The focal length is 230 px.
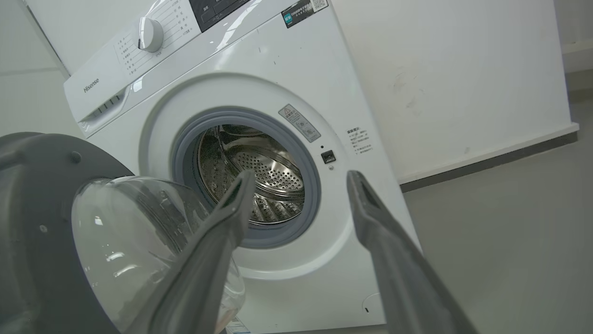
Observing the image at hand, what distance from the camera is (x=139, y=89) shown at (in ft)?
1.475

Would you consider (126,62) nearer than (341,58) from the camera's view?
No

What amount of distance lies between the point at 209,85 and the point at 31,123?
3.075 ft

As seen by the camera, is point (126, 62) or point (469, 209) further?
point (469, 209)

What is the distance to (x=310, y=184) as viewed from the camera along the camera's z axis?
18.60 inches

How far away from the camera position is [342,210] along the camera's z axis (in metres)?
0.483

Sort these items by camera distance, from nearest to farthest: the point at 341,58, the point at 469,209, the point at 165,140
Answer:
the point at 341,58
the point at 165,140
the point at 469,209

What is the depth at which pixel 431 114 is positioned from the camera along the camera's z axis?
35.97 inches

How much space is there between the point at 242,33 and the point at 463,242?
825 mm

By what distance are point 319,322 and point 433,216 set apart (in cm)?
55.2

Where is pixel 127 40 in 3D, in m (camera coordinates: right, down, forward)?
(-0.316, -0.237, 0.423)

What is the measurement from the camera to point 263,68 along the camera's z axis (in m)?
0.383

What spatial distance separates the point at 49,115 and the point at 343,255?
1.231 metres

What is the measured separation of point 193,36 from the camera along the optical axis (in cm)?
38.8

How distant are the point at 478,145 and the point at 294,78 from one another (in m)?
0.905

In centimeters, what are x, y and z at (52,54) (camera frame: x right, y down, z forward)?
(-114.3, -52.5, 102.5)

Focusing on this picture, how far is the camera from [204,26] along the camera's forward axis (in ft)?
1.242

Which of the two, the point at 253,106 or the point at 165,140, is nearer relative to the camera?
the point at 253,106

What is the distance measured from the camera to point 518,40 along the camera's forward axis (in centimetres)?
76.8

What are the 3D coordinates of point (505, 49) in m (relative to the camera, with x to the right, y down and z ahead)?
(0.728, -0.408, 0.786)

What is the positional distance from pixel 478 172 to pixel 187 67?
3.619 feet

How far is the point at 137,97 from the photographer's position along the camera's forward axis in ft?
1.503

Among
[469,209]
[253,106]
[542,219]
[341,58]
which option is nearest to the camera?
[341,58]
